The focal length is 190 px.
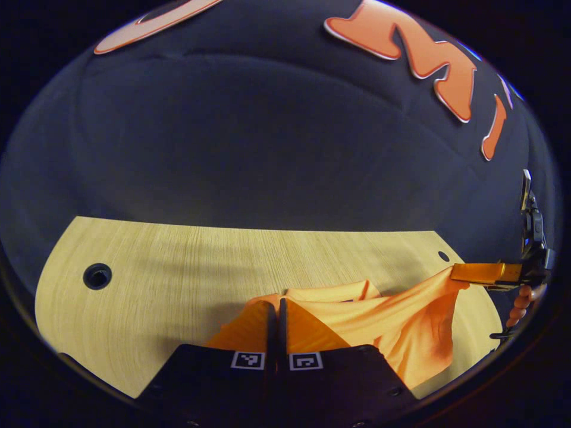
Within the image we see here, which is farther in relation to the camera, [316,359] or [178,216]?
[178,216]

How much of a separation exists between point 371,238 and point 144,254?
461mm

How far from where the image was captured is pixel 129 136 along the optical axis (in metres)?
0.18

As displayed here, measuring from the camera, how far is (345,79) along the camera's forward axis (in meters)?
0.18

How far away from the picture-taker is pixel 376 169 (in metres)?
0.29

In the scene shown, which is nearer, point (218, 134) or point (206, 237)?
point (218, 134)

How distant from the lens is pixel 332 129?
0.23 meters

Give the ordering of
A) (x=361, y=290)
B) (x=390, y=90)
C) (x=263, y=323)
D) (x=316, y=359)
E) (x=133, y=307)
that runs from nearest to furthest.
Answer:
(x=316, y=359) → (x=263, y=323) → (x=133, y=307) → (x=390, y=90) → (x=361, y=290)

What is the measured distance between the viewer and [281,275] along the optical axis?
273mm

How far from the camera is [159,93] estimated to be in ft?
0.50

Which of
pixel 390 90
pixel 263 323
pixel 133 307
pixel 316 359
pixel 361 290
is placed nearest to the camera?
pixel 316 359

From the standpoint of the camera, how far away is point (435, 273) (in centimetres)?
35.1

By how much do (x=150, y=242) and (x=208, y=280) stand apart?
0.424ft

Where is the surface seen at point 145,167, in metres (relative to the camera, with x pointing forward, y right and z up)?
(0.215, -0.203, 0.079)

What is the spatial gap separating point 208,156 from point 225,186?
5.8cm

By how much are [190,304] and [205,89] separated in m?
0.30

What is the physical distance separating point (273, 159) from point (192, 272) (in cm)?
21.4

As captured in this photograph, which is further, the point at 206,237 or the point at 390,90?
the point at 206,237

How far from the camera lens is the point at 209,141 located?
0.718ft

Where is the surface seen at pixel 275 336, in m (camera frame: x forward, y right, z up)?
(0.082, -0.004, -0.074)

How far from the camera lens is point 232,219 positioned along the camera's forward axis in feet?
1.03

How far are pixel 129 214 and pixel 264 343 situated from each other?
0.34 m

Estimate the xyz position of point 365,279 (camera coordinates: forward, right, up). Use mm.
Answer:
(301, 144, -131)
